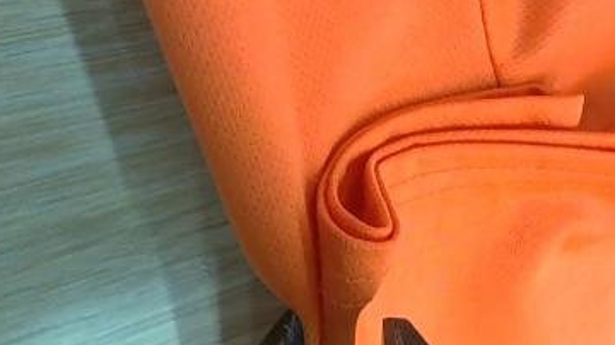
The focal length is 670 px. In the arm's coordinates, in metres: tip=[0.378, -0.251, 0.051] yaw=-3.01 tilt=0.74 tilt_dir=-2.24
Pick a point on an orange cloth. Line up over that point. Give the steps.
Orange cloth: pixel (523, 86)
Going straight down, the gripper lands at: (317, 305)
Gap right in the picture ~ 0.070 m
Gap up in the picture ~ 0.044 m
Picture right, in the arm's axes = (cos(yaw), sin(yaw)) = (cos(-3.01), sin(-3.01)) = (-0.991, -0.131)
Picture up, in the arm's axes = (-sin(yaw), cos(yaw)) = (0.131, -0.991)
Move = gap right * picture right + gap up * picture up = 0.070 * (-0.991, -0.131) + 0.044 * (0.131, -0.991) = (-0.064, -0.053) m
New position = tip + move = (0.378, -0.251) + (-0.064, -0.053) = (0.314, -0.304) m
Length of the move = sqrt((-0.064)**2 + (-0.053)**2) = 0.083 m
Lined up to begin with (within 0.02 m)? 0.083 >= 0.02, so no
